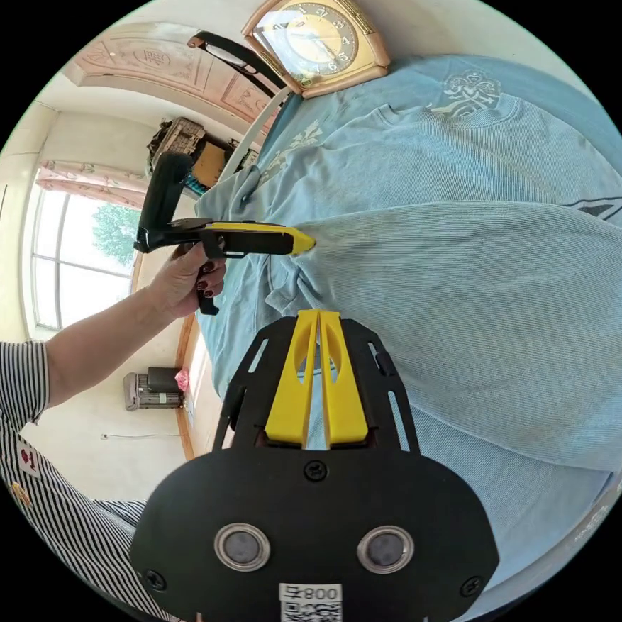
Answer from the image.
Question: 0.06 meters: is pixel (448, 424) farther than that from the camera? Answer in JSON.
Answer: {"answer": true}

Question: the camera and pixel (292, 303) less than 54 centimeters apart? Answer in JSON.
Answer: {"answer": true}

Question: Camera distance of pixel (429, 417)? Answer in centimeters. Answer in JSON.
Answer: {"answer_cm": 14.0}

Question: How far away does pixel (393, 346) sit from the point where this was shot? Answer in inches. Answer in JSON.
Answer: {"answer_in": 6.8}

